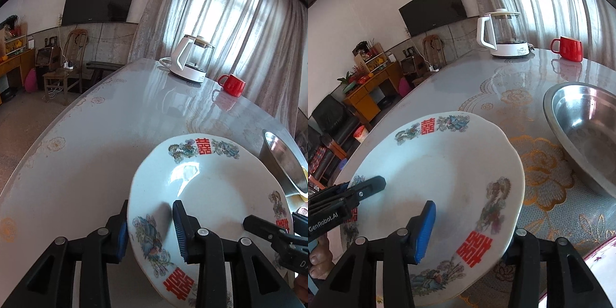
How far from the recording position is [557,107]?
125 mm

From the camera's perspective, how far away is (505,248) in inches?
2.46

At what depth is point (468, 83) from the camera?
0.972ft

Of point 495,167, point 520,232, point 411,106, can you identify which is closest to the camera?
point 520,232

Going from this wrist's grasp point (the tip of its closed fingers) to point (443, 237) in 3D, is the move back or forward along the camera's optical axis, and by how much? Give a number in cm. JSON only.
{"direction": "back", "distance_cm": 2.2}

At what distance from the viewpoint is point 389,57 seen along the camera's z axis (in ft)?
6.78

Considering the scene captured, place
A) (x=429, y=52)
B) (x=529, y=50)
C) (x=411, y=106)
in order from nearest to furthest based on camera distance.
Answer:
(x=411, y=106) → (x=529, y=50) → (x=429, y=52)

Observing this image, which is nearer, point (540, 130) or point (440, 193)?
point (440, 193)

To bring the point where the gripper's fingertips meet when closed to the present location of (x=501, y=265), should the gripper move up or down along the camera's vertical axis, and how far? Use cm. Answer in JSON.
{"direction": "down", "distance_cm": 4.2}

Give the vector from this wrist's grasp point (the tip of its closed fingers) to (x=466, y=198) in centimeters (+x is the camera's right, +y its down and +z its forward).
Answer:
(0.4, -0.9, -0.5)

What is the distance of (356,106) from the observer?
5.851 feet

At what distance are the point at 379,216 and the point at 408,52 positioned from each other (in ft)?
8.59

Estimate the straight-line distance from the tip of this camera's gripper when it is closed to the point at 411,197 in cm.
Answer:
5.7

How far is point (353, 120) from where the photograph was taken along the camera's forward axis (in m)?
1.77

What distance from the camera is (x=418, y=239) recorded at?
0.07 meters

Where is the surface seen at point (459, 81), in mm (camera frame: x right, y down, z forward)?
(-7, -177, 322)

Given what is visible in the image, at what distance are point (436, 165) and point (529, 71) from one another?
0.31 metres

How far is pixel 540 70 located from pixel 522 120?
0.717 feet

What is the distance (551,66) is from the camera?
28.9 cm

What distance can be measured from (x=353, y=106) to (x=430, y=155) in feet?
7.96

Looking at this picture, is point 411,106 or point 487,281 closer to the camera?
point 487,281

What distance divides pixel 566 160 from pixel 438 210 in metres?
0.14

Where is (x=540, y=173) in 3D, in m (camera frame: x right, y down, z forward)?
(0.079, 0.018, 0.131)

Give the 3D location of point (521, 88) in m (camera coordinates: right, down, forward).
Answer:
(0.111, -0.125, 0.238)

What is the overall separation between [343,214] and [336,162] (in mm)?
2465

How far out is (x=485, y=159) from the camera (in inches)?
4.84

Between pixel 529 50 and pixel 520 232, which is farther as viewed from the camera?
pixel 529 50
